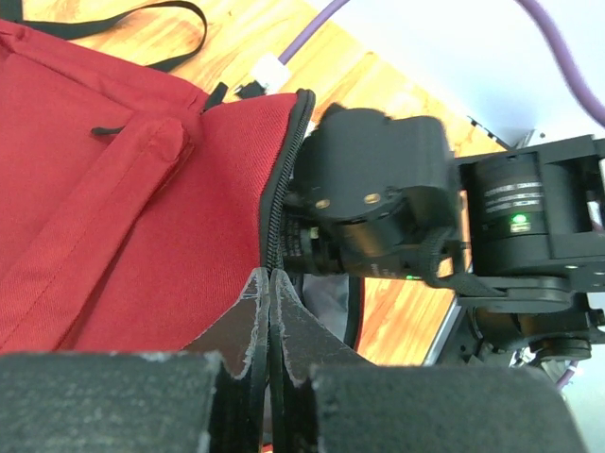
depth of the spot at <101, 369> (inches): 1.3
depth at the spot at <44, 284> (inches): 11.8
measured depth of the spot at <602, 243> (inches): 7.2
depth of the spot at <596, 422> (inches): 18.5
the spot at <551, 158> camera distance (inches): 8.2
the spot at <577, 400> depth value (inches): 18.6
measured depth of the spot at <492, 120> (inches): 24.9
